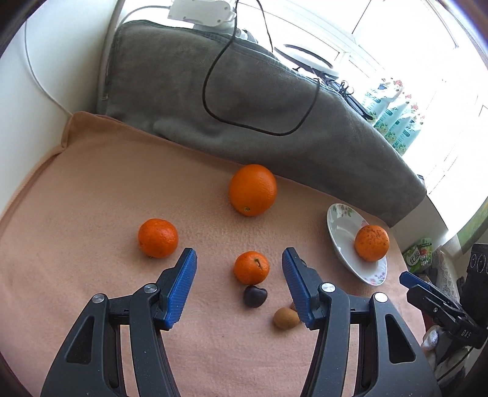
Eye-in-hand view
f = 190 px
Would the flowered plate at (344, 222) be on the right or left hand side of a person looking over the camera's shoulder?
right
Where should a robot be, right or left of the flowered plate at (344, 222), to push it away from the side edge of the picture it's nearest?
right
